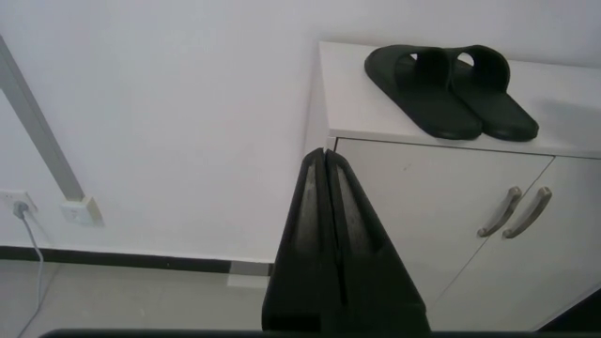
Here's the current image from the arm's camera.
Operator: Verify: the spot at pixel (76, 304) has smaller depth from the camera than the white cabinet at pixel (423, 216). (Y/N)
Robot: N
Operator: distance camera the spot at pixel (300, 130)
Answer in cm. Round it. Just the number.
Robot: 46
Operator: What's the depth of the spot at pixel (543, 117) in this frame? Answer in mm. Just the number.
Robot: 272
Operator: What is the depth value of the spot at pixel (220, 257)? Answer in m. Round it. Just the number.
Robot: 0.66
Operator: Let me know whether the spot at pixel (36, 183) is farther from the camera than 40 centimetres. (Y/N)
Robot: Y
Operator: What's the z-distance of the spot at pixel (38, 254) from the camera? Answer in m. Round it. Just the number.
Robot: 0.60
